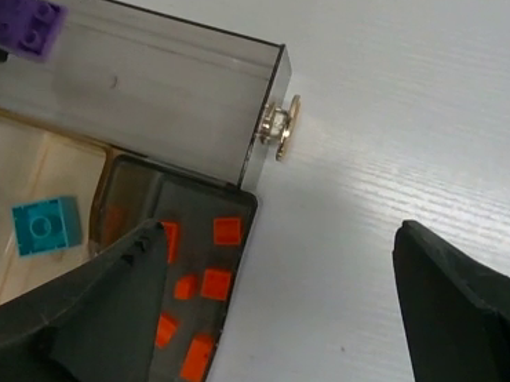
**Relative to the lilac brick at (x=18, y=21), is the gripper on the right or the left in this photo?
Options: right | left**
right

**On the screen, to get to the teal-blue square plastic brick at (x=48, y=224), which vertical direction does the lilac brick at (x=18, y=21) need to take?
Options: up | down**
down

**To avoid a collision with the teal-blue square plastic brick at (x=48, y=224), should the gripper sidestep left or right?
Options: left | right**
right

